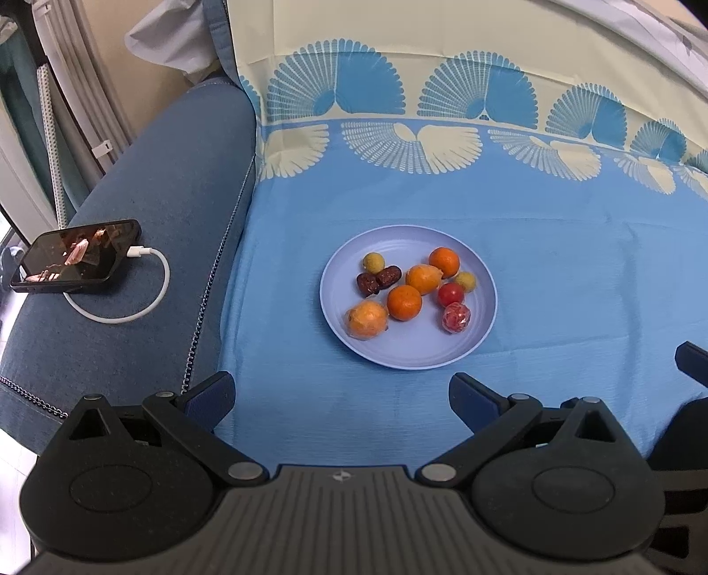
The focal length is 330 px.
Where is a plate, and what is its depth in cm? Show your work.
Position in the image: (416, 344)
Edges: (320, 297), (497, 297)
Apparent span = 497 - 320 = 177 px
True span ≈ 19.9 cm
Distance from the camera = focal length × true span / apparent span = 330 × 19.9 / 177 = 37.1 cm
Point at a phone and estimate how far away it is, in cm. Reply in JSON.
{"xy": [70, 258], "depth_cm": 22.1}
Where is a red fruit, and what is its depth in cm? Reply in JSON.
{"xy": [451, 292], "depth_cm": 34.3}
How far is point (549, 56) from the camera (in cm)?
44.8
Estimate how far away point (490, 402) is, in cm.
10.0
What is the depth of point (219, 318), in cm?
36.3
